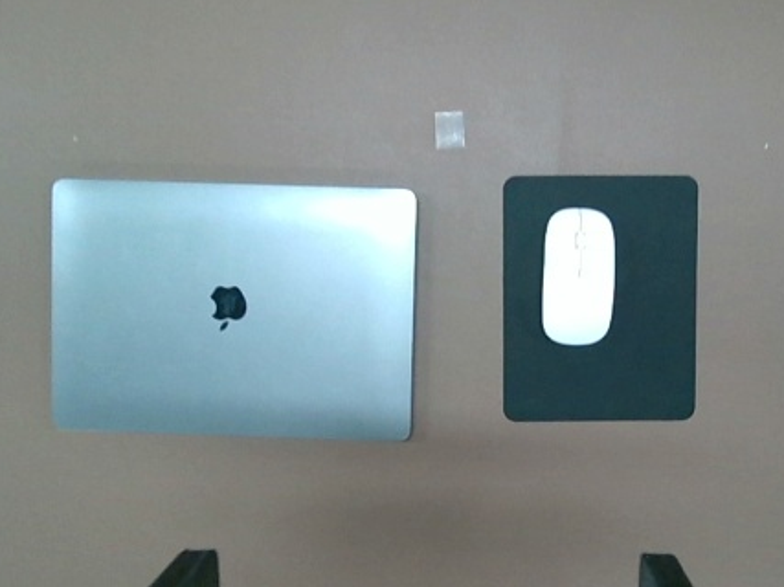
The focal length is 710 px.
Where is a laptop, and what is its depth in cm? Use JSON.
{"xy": [243, 310], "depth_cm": 58.9}
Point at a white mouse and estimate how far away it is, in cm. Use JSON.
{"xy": [577, 243], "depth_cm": 59.7}
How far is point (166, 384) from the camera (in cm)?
59.3
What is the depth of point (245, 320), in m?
0.590
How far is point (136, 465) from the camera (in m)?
0.606
